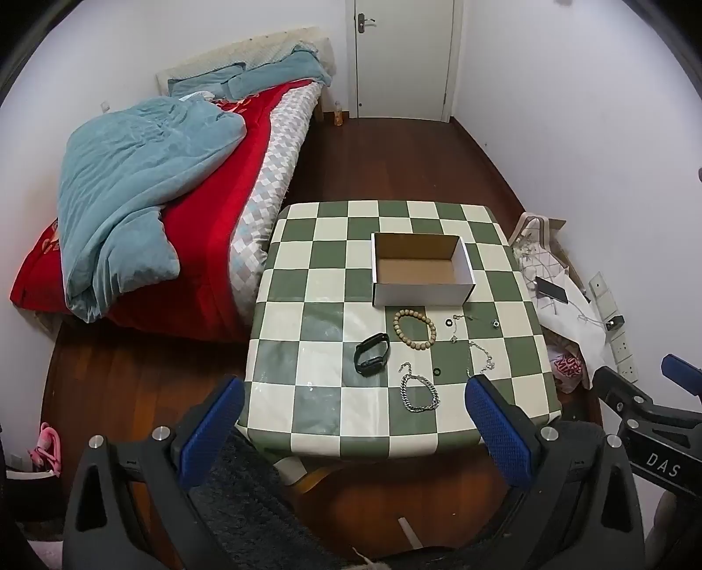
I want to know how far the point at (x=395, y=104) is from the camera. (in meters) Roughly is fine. Roughly 1.89 m
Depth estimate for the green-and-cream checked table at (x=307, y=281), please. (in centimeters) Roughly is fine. Roughly 52 cm
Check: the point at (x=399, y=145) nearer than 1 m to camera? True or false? False
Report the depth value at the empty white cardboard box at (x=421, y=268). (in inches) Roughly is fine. Roughly 21 in
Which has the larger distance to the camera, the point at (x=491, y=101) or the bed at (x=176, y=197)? The point at (x=491, y=101)
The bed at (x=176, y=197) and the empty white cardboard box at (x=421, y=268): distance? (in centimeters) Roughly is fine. Roughly 67 cm
